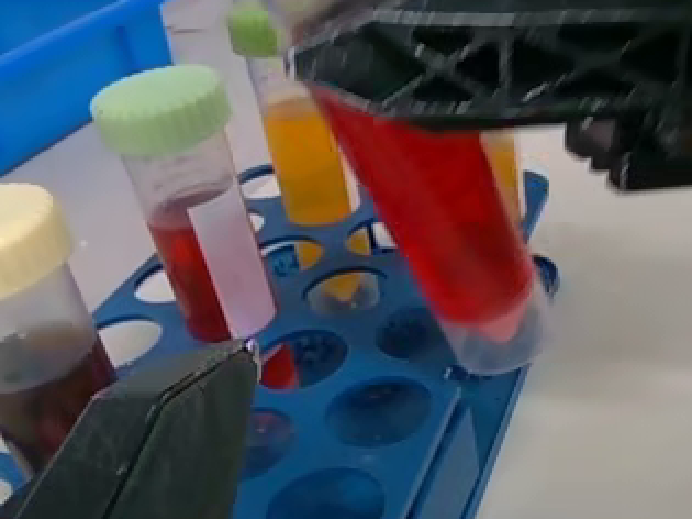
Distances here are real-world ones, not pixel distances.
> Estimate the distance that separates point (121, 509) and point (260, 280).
Straight line: 0.188 m.
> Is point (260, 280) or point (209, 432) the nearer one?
Closer: point (209, 432)
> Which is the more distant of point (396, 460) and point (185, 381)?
I'd go with point (396, 460).
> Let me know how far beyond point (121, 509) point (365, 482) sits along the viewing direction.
Roughly 0.132 m farther from the camera.
